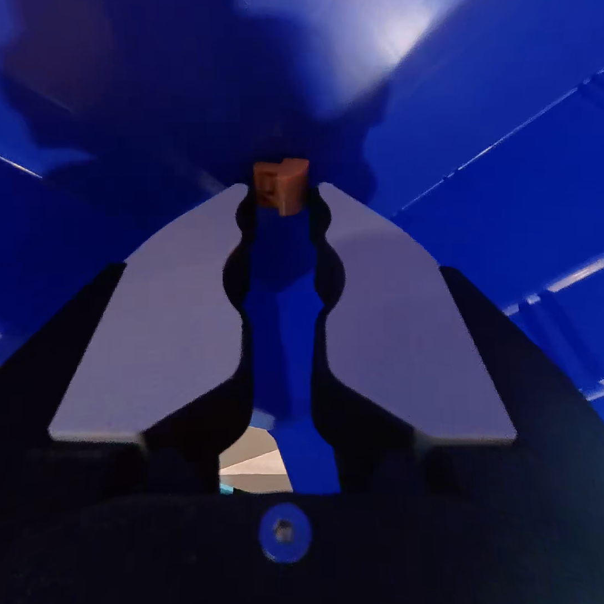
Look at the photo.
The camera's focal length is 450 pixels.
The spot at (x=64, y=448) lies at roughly 6.5cm from the camera.
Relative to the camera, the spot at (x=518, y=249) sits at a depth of 13.2cm.
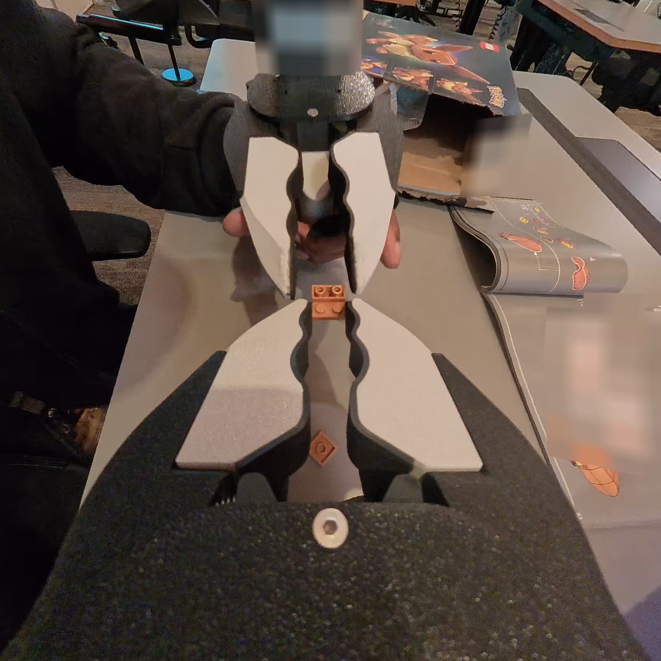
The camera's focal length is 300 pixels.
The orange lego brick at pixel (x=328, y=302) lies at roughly 14.0cm from the camera.
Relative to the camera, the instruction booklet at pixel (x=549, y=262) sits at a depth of 26.7cm.
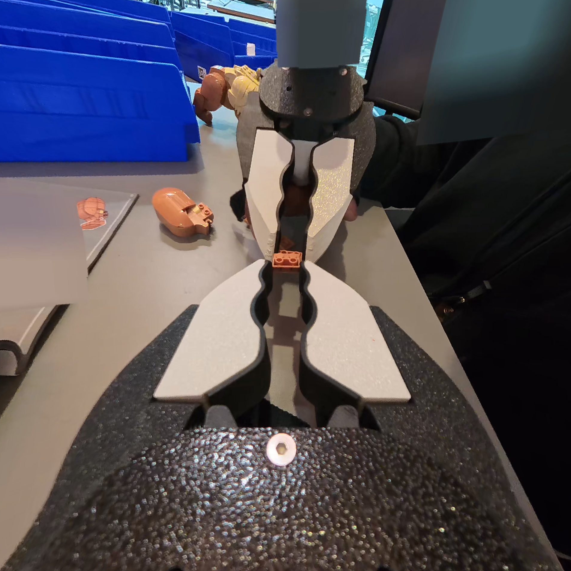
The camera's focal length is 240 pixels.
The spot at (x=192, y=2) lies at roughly 386.3cm from the camera.
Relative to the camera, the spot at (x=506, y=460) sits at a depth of 16.0cm.
